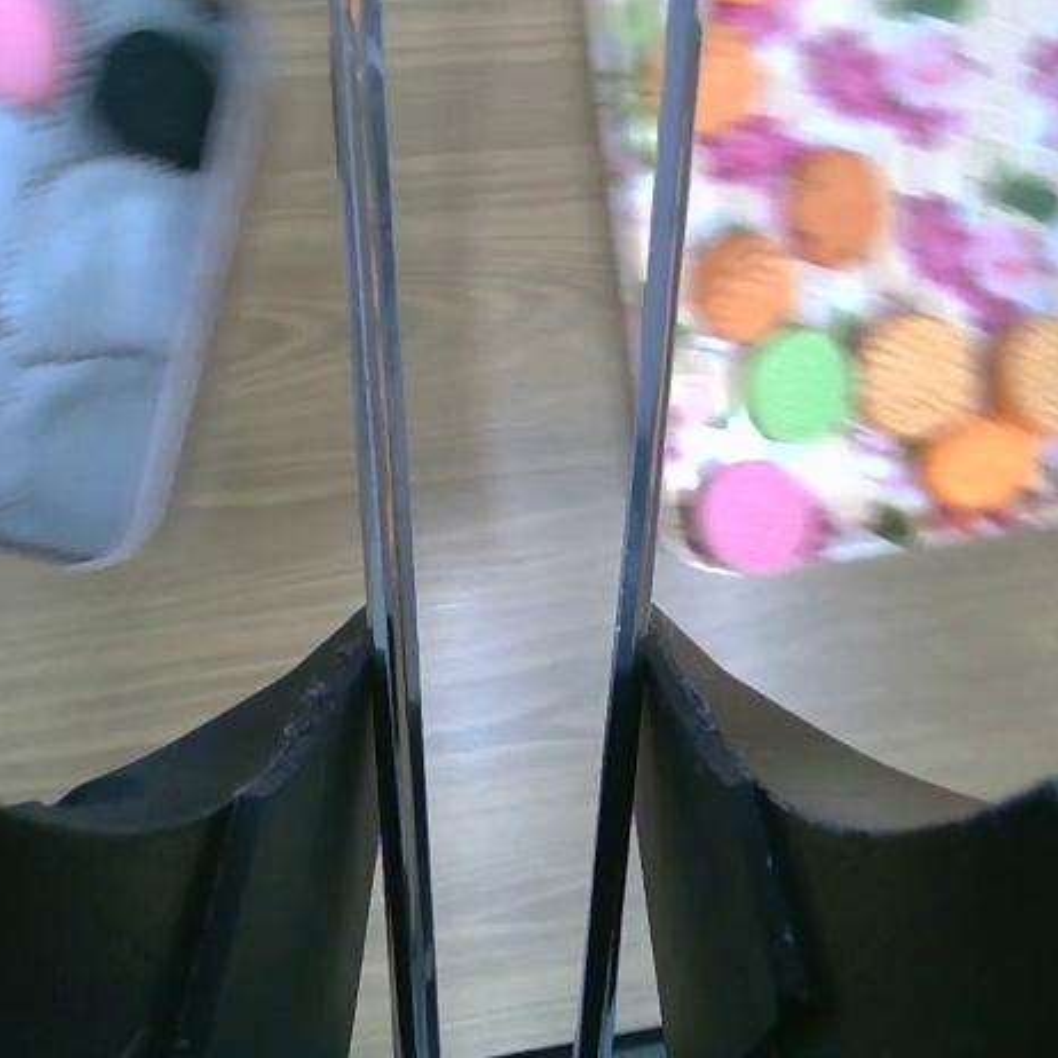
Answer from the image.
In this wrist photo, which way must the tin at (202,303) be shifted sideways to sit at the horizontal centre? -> Right
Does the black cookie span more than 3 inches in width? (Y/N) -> N
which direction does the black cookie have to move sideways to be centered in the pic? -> Right
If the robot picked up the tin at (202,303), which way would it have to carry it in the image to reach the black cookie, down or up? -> Up
